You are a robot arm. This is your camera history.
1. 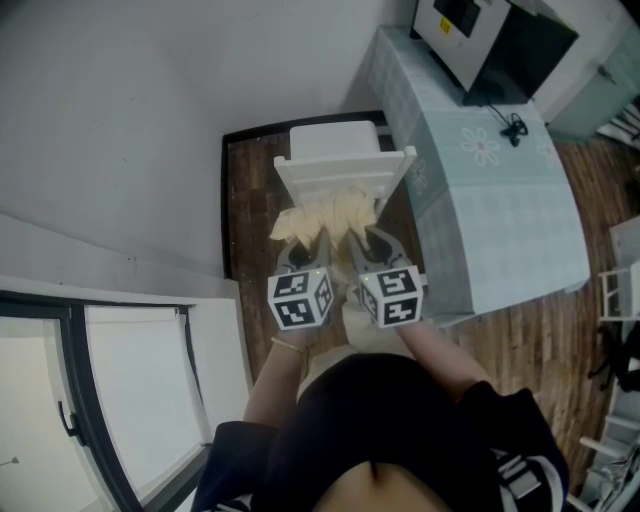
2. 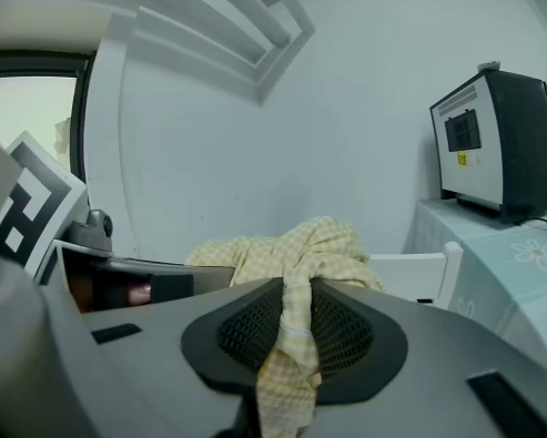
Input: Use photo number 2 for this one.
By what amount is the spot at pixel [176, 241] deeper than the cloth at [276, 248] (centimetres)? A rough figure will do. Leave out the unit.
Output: 52
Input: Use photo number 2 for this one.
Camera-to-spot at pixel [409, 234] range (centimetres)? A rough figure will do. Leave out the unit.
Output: 80
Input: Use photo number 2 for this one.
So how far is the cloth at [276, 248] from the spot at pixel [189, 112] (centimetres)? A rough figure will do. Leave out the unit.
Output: 85
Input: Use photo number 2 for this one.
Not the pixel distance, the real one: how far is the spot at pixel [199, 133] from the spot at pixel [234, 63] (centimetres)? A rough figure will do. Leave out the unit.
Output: 66
